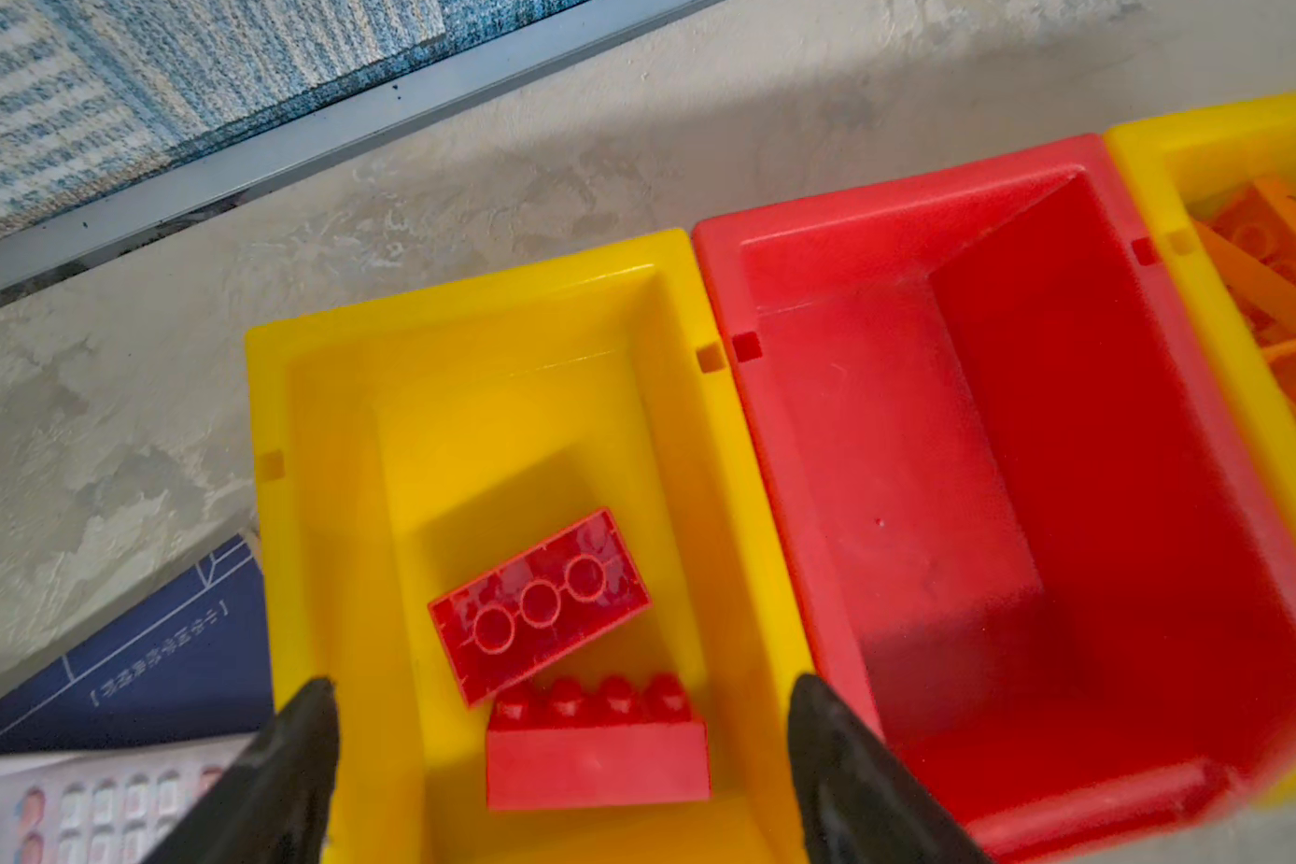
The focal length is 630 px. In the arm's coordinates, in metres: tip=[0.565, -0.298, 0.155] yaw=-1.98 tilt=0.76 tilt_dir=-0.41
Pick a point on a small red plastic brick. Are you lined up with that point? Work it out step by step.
Small red plastic brick: at (568, 590)
Where the gripper would land if it went straight down: (555, 623)
Gap right in the picture ≈ 0.004 m
Gap up in the picture ≈ 0.009 m
Picture right, in the arm's axes = (cos(yaw), sin(yaw)) = (cos(-1.98), sin(-1.98)) = (-0.398, -0.917)
Picture up, in the arm's axes = (-sin(yaw), cos(yaw)) = (0.917, -0.398)
Move = gap right × picture right + gap up × picture up = 0.004 × (-0.398, -0.917) + 0.009 × (0.917, -0.398) = (0.007, -0.007) m
Target = tip + move = (0.565, -0.298) + (0.007, -0.007) = (0.572, -0.305) m
Length of the move = √(0.007² + (-0.007)²) = 0.010 m
Lined up (within 0.02 m)? 0.010 < 0.02, so yes
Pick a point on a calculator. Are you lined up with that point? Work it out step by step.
Calculator: at (1, 840)
Where the gripper would land if it went straight down: (555, 623)
Gap right in the picture ≈ -0.159 m
Gap up in the picture ≈ -0.053 m
Picture right, in the arm's axes = (cos(yaw), sin(yaw)) = (cos(-1.98), sin(-1.98)) = (-0.398, -0.917)
Picture up, in the arm's axes = (-sin(yaw), cos(yaw)) = (0.917, -0.398)
Move = gap right × picture right + gap up × picture up = -0.159 × (-0.398, -0.917) + (-0.053) × (0.917, -0.398) = (0.015, 0.167) m
Target = tip + move = (0.565, -0.298) + (0.015, 0.167) = (0.580, -0.131) m
Length of the move = √(0.015² + 0.167²) = 0.168 m
Lined up (within 0.02 m)? 0.168 ≥ 0.02, so no
